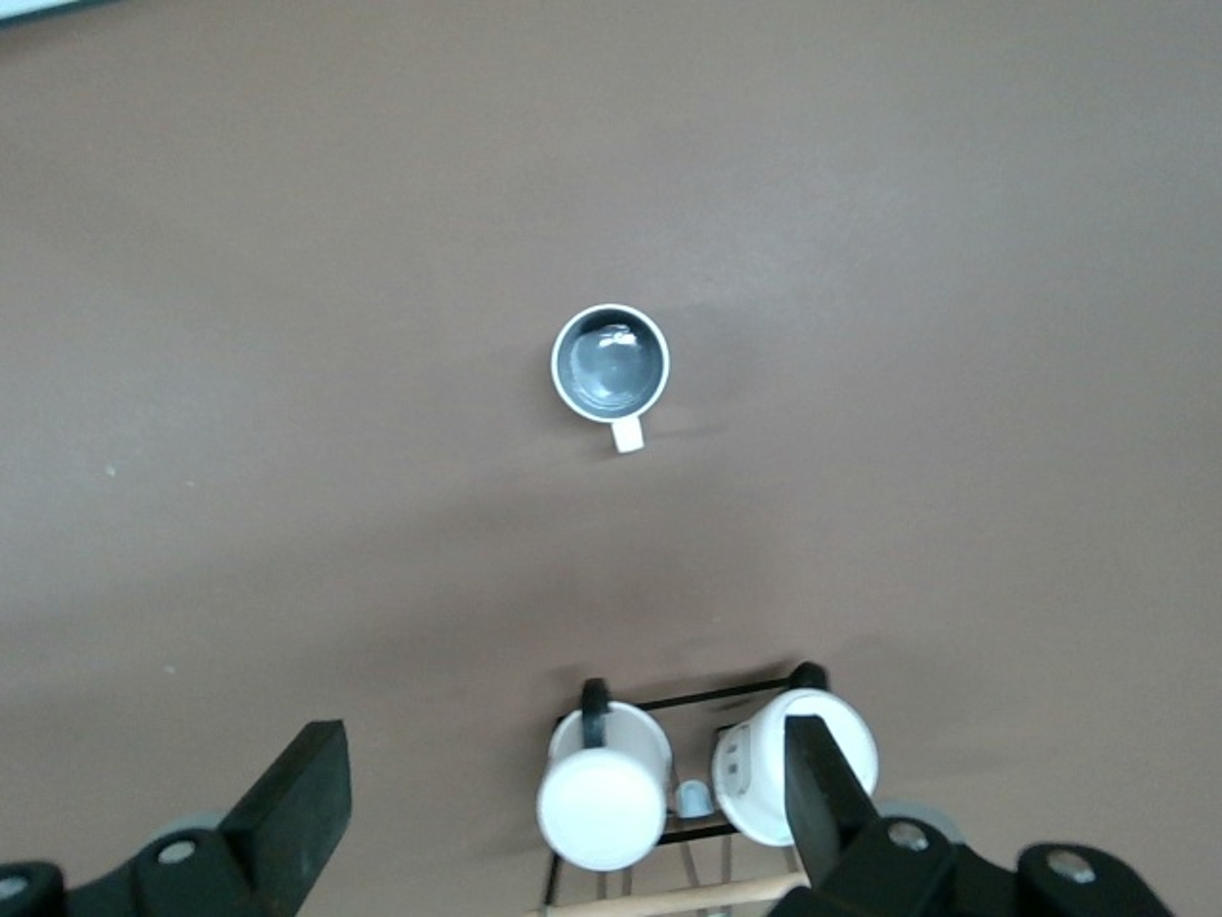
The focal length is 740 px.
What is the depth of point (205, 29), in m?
0.59
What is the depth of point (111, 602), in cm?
66.1
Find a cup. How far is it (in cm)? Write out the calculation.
Position in the image: (608, 354)
Opposite edges: (579, 412), (656, 327)
Span in pixels = sqrt((656 - 579)^2 + (412 - 327)^2) = 115 px
Actual span ≈ 8.8 cm
Depth = focal length * actual span / span in pixels = 740 * 8.8 / 115 = 56.6 cm
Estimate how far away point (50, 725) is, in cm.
68.1
